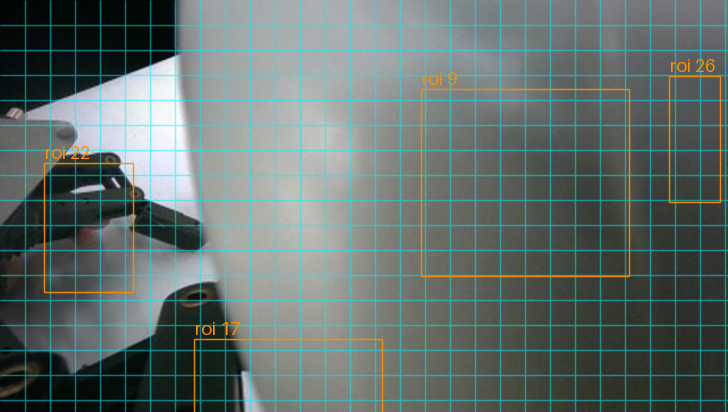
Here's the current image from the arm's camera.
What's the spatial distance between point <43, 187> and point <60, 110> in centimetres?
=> 16.6 cm.
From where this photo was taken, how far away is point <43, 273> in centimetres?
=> 22.4 cm.
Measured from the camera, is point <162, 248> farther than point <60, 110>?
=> Nope.
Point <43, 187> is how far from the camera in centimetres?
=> 17.9 cm.
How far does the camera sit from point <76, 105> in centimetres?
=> 30.5 cm.
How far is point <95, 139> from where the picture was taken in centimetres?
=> 28.4 cm.
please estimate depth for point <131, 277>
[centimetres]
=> 22.4 cm.
